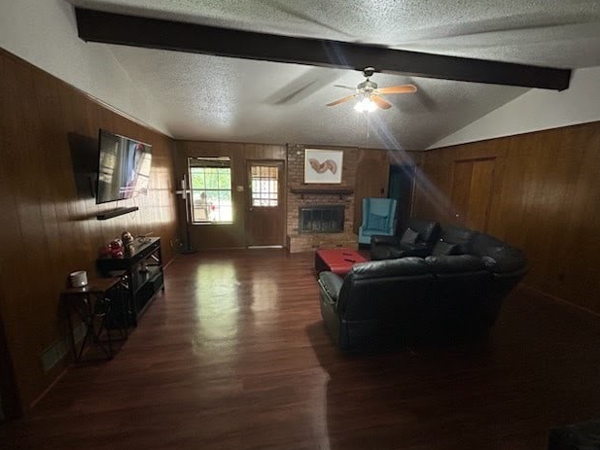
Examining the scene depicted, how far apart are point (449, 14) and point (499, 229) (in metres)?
3.62

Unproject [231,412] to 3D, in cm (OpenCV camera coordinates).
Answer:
(-45, 125, 171)

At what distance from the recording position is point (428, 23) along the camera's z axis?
2192mm

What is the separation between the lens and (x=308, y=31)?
2.42 meters

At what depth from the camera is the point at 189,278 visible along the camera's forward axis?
4.01m

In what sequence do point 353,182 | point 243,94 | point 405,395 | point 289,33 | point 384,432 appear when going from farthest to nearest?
1. point 353,182
2. point 243,94
3. point 289,33
4. point 405,395
5. point 384,432

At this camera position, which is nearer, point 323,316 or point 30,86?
point 30,86

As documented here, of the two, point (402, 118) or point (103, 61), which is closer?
point (103, 61)

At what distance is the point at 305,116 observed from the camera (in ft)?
14.7

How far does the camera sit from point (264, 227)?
588cm

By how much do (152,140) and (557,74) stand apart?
566 centimetres

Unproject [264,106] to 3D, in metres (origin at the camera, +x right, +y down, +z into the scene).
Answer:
(-0.56, -1.85, 4.08)

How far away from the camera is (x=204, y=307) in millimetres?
3095

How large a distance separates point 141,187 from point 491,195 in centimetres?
546

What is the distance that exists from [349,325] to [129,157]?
2.79 meters

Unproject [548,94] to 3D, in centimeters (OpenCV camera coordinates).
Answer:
(341, -178, 357)

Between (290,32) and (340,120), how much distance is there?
7.82ft

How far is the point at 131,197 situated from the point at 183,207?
7.68 feet

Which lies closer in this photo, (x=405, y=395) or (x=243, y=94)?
(x=405, y=395)

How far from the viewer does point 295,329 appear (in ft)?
8.72

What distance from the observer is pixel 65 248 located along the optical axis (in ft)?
6.89

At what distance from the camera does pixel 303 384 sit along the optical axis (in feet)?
6.41

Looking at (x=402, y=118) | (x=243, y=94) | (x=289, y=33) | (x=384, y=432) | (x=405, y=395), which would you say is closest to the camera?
(x=384, y=432)
